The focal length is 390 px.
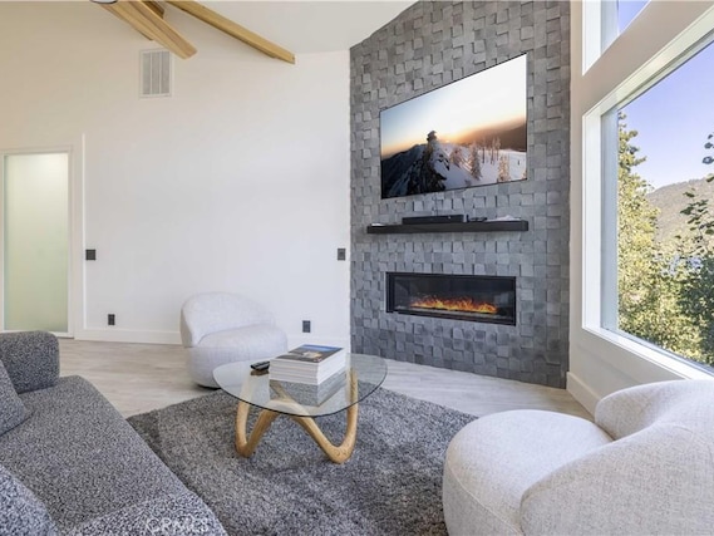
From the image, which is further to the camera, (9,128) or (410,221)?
(9,128)

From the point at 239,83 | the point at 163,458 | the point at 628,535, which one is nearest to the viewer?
the point at 628,535

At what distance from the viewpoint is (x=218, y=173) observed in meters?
4.12

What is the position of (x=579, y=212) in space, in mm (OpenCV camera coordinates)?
(1462, -364, 2605)

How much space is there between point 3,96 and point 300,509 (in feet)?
18.4

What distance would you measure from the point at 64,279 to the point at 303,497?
4400mm

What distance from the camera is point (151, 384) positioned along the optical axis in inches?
112

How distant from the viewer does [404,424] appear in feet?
7.01

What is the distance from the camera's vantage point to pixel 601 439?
1277mm

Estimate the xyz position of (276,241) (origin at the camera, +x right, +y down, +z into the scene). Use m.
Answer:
(-0.83, -0.27, 4.03)

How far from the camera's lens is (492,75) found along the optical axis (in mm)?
3064

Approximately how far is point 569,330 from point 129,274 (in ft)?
14.1

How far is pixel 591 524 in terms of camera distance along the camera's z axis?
2.74 feet

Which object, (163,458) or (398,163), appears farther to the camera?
(398,163)

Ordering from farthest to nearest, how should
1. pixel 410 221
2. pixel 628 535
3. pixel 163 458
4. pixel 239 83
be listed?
pixel 239 83
pixel 410 221
pixel 163 458
pixel 628 535

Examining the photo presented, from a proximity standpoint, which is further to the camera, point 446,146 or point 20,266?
point 20,266

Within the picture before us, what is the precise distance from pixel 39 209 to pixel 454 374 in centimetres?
492

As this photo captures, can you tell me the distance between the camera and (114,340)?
14.0 feet

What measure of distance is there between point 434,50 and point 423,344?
2.53 m

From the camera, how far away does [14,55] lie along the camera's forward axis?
436 cm

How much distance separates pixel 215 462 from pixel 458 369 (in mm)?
2123

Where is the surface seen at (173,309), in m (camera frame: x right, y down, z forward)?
(-1.99, 0.45, 4.21)

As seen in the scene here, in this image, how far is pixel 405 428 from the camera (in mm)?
2091
